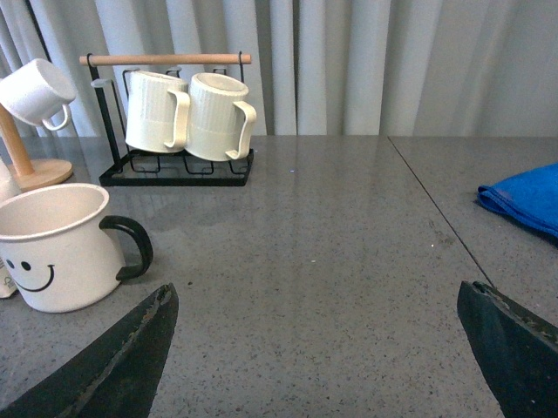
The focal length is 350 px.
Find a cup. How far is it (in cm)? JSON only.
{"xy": [57, 248], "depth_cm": 26.9}
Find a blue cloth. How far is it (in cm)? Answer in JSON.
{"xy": [523, 200], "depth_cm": 43.4}
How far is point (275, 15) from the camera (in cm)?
63.7
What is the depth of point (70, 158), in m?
0.652
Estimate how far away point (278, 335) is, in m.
0.283
